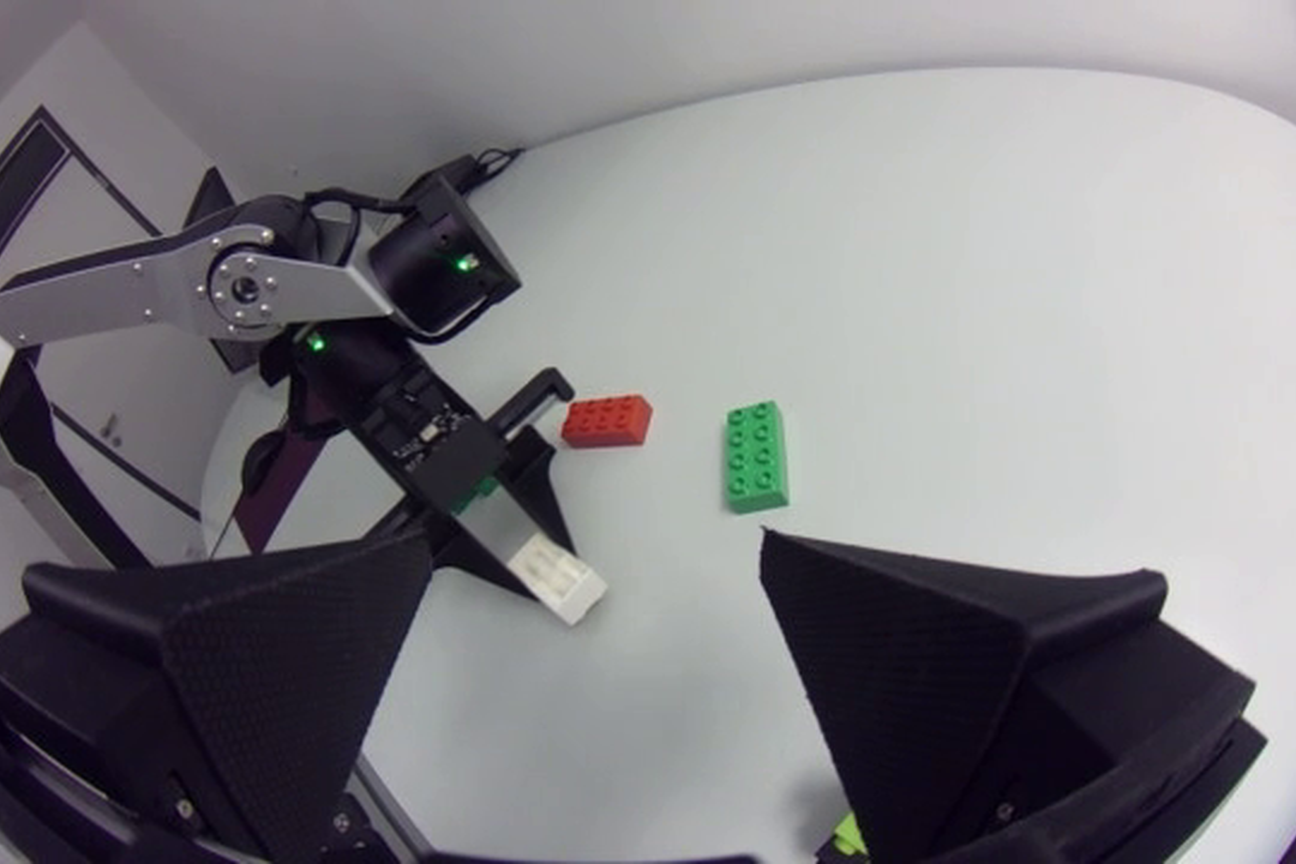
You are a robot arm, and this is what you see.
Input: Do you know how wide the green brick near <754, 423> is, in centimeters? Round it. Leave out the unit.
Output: 3
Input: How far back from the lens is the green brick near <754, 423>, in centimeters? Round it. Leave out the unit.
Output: 32
